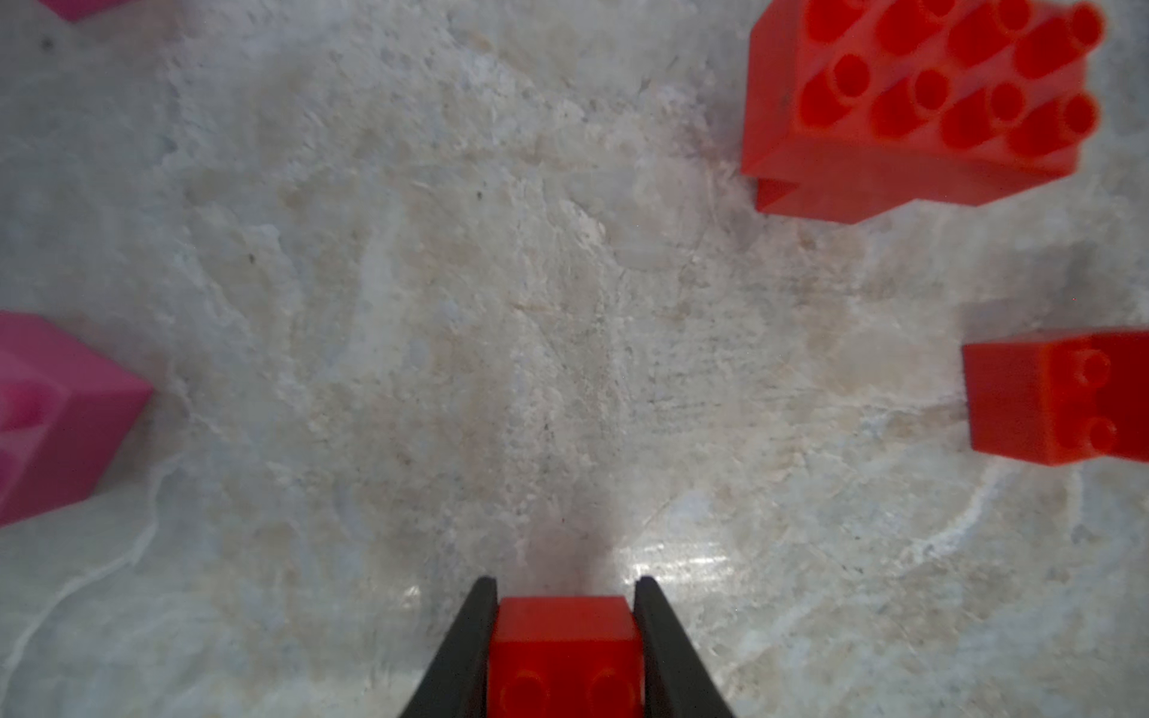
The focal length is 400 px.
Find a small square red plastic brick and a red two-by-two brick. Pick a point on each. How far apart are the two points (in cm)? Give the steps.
Small square red plastic brick: at (564, 644), depth ≈ 7.3 cm
Red two-by-two brick: at (1035, 410), depth ≈ 10.8 cm
Offset across the image ≈ 13.2 cm
Depth offset = 10.8 − 7.3 = 3.5 cm
Distance = √(offset across the image² + depth offset²) = √(13.2² + 3.5²) = 13.7 cm
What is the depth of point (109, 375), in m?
0.093
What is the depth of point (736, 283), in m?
0.116
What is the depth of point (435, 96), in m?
0.105
